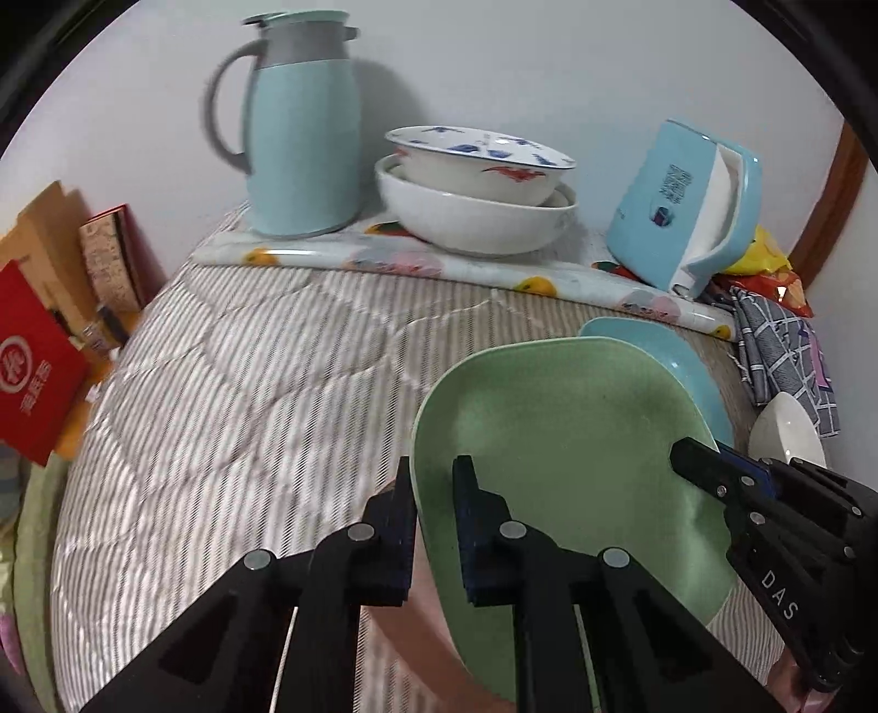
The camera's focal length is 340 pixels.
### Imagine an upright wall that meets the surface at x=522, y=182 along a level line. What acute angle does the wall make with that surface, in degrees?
6 deg.

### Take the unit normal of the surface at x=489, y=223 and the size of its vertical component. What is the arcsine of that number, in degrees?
13 deg.

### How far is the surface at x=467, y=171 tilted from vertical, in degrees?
9 deg.

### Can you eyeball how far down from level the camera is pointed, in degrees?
51 deg.

